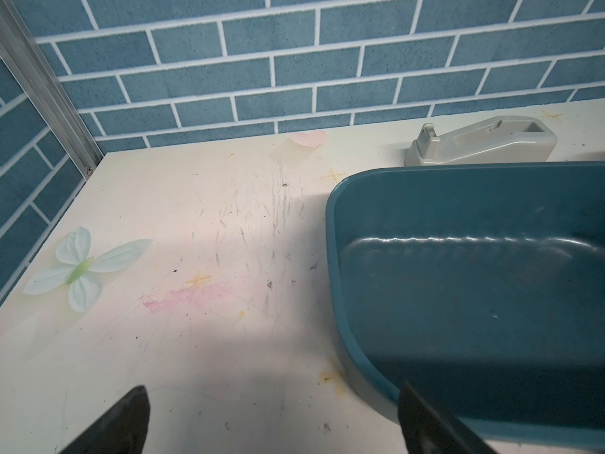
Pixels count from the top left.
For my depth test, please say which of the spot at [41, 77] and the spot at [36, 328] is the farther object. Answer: the spot at [41, 77]
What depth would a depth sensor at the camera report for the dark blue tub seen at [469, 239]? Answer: 248 millimetres
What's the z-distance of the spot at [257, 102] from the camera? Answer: 381 millimetres
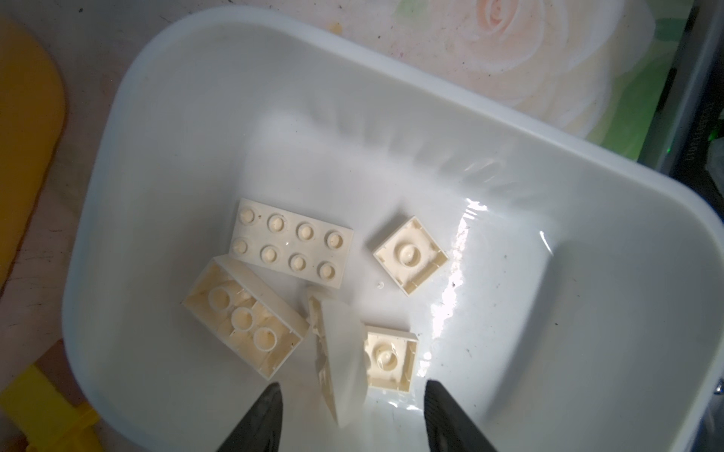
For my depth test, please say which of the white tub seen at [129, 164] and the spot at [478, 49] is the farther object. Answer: the spot at [478, 49]
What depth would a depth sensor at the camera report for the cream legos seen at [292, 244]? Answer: 137 millimetres
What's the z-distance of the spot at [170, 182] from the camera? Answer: 118 millimetres
